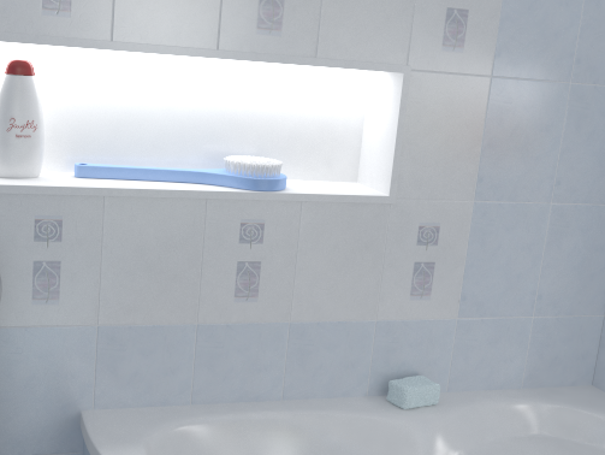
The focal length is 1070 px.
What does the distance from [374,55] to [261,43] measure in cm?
30

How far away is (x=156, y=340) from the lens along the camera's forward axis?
2.65 metres

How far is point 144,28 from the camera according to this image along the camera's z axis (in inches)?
97.5

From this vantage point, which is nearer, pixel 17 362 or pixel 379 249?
pixel 17 362

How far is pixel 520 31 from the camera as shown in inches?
112

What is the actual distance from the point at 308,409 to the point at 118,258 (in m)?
0.65

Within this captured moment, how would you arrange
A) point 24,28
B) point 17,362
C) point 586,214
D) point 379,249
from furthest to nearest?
point 586,214
point 379,249
point 17,362
point 24,28

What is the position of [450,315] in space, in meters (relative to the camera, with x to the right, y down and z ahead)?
(0.41, 0.25, 2.97)

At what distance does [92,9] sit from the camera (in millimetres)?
2423

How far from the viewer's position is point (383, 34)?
2704 mm

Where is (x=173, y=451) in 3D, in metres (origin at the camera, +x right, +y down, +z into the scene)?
(-0.31, 0.55, 2.57)

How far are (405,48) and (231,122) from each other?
0.49 metres

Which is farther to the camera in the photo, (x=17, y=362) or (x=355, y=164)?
(x=355, y=164)

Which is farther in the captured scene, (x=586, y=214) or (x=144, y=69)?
(x=586, y=214)

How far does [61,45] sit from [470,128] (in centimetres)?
109

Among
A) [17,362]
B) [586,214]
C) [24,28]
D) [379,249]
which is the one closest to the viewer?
[24,28]

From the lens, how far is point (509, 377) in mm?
3090

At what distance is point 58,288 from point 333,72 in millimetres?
936

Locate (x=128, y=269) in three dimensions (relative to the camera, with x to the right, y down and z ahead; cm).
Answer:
(-42, 10, 258)

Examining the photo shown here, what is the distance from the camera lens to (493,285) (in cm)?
300

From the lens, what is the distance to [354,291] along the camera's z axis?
283cm

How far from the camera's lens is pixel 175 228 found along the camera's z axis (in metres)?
2.61

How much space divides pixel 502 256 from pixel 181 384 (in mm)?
967
